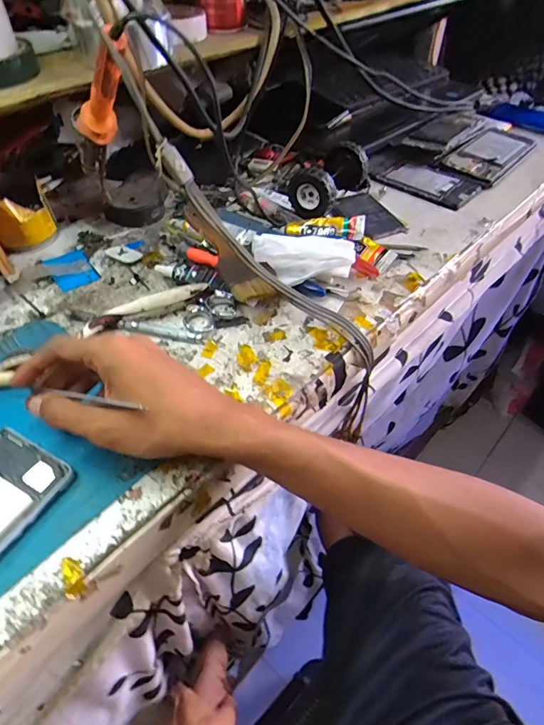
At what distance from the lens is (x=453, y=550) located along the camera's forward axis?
0.891 ft

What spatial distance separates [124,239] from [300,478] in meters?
0.353

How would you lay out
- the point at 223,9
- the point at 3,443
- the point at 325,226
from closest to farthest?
the point at 3,443 < the point at 325,226 < the point at 223,9

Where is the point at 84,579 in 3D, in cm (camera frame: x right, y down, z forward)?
(-10.7, 12.4, 24.7)

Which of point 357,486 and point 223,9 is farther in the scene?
point 223,9

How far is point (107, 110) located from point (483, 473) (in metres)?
1.301

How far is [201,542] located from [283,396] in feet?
0.427

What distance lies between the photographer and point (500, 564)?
271 mm

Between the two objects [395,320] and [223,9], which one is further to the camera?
[223,9]

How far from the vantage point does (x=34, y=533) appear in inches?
10.19

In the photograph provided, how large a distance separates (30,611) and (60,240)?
1.260ft

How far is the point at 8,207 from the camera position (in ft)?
1.421

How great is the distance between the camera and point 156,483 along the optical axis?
0.928 ft

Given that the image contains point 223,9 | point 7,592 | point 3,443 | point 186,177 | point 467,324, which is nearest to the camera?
point 7,592

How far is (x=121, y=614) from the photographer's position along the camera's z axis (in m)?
0.313

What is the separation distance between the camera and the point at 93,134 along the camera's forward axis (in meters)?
0.400

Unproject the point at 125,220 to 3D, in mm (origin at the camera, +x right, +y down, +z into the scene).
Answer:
(-173, -168, 509)

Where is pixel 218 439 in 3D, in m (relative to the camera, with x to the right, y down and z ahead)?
(-0.032, 0.047, 0.263)

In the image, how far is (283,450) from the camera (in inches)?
10.51

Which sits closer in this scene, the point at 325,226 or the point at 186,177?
the point at 186,177

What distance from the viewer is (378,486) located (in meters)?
0.273

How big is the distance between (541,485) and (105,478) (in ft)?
4.143

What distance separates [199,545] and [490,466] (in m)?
1.163
